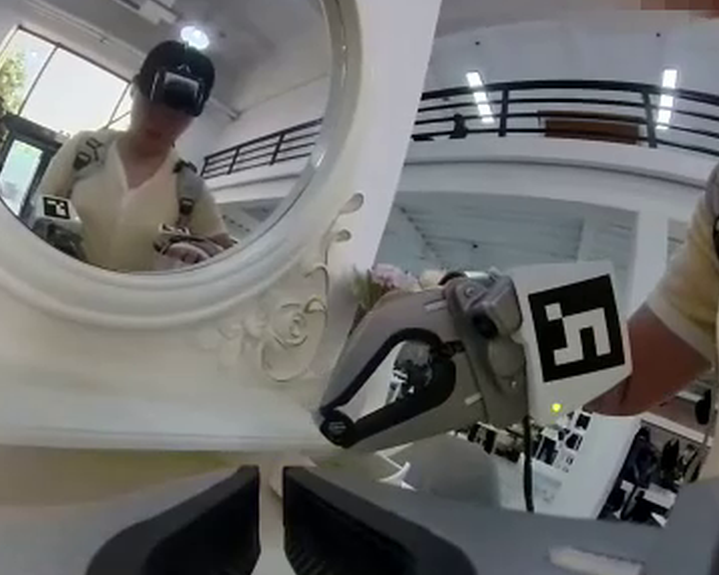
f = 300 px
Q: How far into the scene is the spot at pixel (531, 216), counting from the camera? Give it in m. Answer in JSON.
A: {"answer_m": 2.57}
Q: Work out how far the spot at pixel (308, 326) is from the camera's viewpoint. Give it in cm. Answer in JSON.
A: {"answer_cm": 44}
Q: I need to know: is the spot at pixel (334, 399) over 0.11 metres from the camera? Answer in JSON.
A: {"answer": true}
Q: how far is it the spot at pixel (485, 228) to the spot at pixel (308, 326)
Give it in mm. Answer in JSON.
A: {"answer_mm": 3235}
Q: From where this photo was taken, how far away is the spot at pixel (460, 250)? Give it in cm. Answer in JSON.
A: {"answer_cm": 417}
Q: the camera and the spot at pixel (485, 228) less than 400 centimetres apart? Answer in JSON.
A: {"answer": true}
